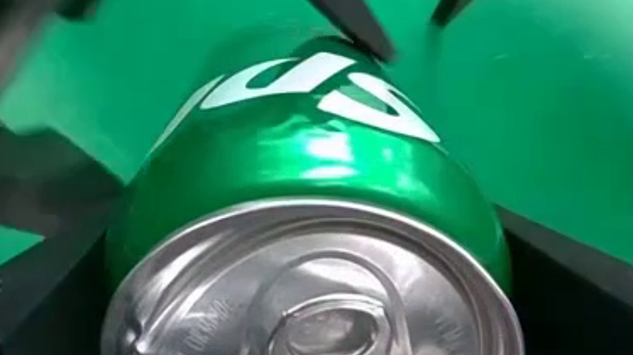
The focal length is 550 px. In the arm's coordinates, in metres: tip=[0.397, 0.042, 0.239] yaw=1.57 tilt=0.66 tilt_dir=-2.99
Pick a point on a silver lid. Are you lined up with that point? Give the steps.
Silver lid: pixel (313, 325)
Going straight down, the gripper lands at: (309, 229)
Error right in the picture ≈ 0.000 m
Error up in the picture ≈ -0.016 m
Picture right, in the arm's axes = (cos(yaw), sin(yaw)) = (cos(1.57), sin(1.57)) = (0.001, 1.000)
Picture up, in the arm's axes = (-sin(yaw), cos(yaw)) = (-1.000, 0.001)
Move = error right × picture right + error up × picture up = 0.000 × (0.001, 1.000) + (-0.016) × (-1.000, 0.001) = (0.016, 0.000) m
Target = tip + move = (0.397, 0.042) + (0.016, 0.000) = (0.413, 0.042) m
Length of the move = √(0.016² + 0.000²) = 0.016 m
Lined up (within 0.02 m)? 0.016 < 0.02, so yes
